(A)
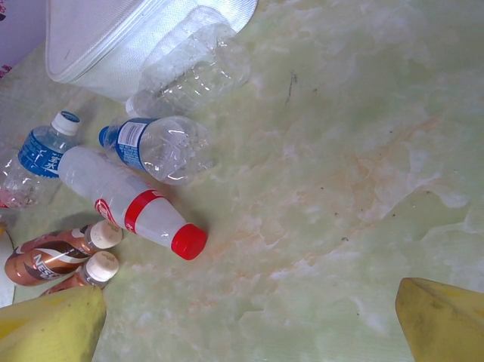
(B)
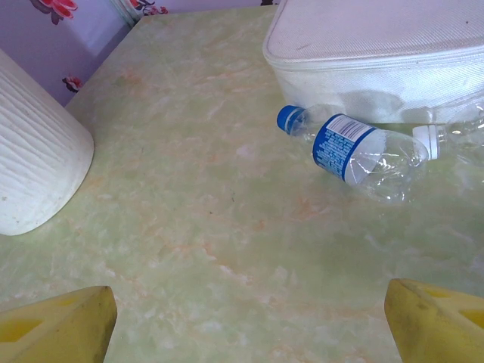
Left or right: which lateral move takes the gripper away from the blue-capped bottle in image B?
left
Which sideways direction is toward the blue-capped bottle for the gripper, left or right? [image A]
left
